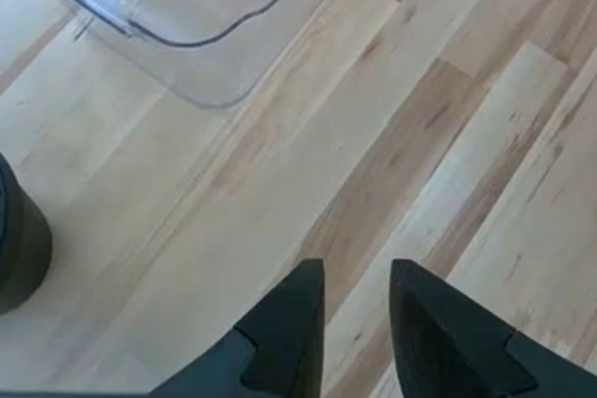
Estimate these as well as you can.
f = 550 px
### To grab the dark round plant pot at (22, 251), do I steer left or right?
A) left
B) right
A

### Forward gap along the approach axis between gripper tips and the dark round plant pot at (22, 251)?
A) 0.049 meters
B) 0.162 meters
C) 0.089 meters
B

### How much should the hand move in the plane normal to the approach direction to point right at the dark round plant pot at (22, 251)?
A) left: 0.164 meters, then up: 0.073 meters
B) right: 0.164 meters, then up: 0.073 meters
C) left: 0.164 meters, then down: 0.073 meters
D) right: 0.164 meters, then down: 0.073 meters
C

